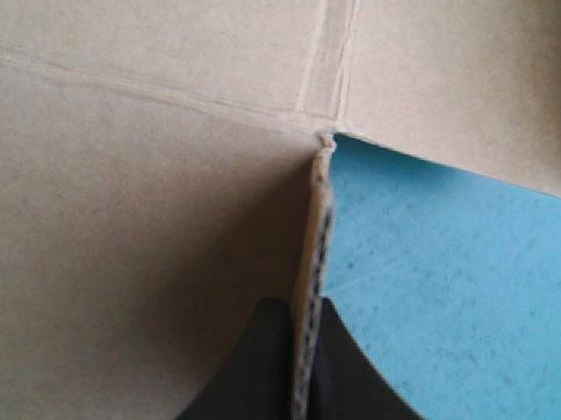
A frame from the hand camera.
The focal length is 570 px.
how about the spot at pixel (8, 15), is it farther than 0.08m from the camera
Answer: Yes.
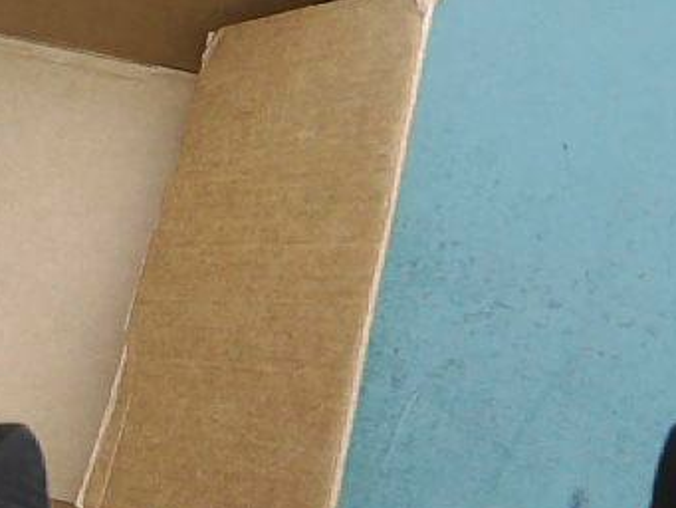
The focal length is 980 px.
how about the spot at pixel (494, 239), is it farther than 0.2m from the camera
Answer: Yes.
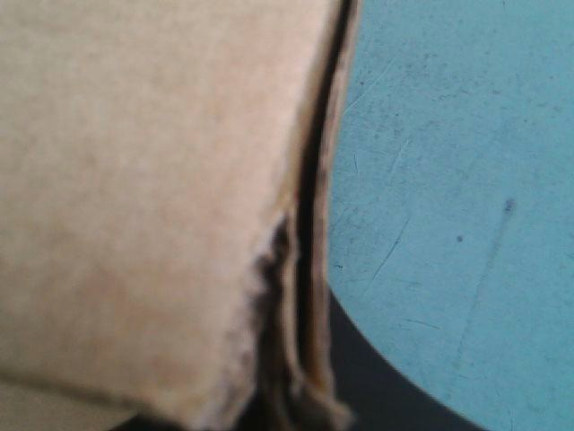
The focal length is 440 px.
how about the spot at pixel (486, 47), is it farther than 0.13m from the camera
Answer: Yes.
